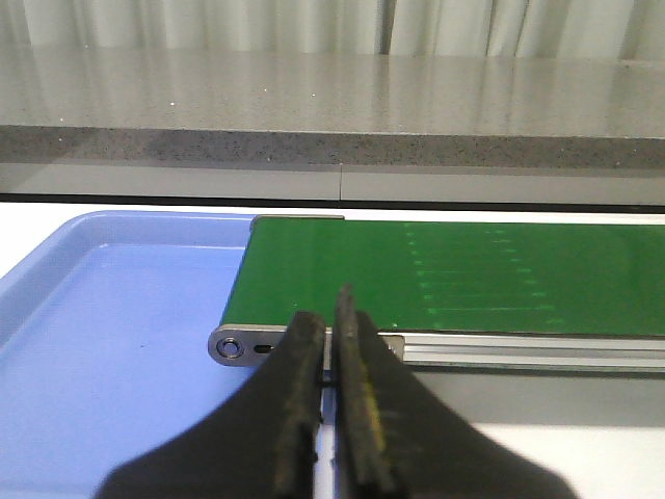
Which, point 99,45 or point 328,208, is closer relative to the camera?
point 328,208

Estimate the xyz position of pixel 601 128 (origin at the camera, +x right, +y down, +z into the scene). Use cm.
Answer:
(31.9, -11.7, 61.3)

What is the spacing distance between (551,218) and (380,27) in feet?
2.131

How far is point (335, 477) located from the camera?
9.0 centimetres

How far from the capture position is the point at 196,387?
0.347 meters

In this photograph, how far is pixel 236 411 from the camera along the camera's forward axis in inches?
2.92

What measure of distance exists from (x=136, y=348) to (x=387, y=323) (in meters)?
0.195

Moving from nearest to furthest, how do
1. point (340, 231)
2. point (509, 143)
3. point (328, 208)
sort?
point (340, 231)
point (509, 143)
point (328, 208)

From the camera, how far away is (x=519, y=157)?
1.922 ft

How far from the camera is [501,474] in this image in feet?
0.195

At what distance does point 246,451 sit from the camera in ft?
0.208

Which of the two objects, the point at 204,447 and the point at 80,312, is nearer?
the point at 204,447

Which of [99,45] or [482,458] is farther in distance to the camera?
[99,45]

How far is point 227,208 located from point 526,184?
0.357 meters

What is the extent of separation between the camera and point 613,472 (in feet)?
0.970

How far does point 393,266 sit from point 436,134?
0.846 feet

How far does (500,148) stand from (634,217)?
18.5cm

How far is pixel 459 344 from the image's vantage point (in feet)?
0.992

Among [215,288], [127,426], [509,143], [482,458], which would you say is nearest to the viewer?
[482,458]

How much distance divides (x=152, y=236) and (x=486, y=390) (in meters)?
0.350

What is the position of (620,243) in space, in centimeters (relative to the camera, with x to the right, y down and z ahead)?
(22.7, 1.4, 40.6)

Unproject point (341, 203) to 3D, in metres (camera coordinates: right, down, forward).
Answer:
(0.010, -0.028, 0.627)

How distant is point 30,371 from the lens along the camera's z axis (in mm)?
357
